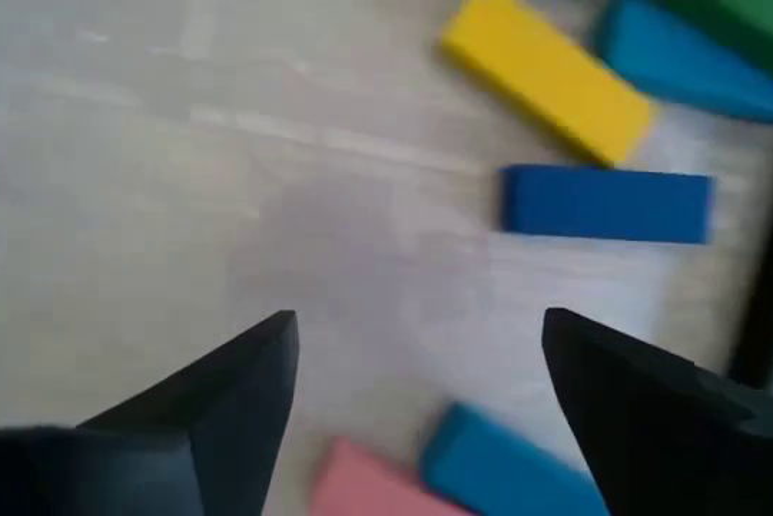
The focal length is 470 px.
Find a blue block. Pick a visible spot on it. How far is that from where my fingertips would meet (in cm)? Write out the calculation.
Where the fingertips would meet: pixel (418, 338), depth: about 10.9 cm
Blue block: pixel (563, 201), depth: about 16.2 cm
Ahead = object depth - fingertip depth = 16.2 - 10.9 = 5.3 cm
Right of the fingertips: about 5.6 cm
Down from the fingertips: about -3.8 cm
Straight-line distance = sqrt(ahead^2 + right^2 + down^2) = sqrt(5.3^2 + 5.6^2 + (-3.8)^2) = 8.6 cm
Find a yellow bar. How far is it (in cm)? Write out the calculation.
Pixel: (506, 43)
Opposite edges: (525, 108), (575, 43)
Size in the image = sqrt((575 - 525)^2 + (108 - 43)^2) = 82 px
Actual size: about 2.6 cm
Depth = focal length * actual size / size in the image = 470 * 2.6 / 82 = 14.9 cm
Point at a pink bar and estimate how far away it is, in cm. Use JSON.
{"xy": [362, 488], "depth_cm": 16.8}
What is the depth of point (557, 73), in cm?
15.5
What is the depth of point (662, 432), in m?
0.068
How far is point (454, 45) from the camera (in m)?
0.153
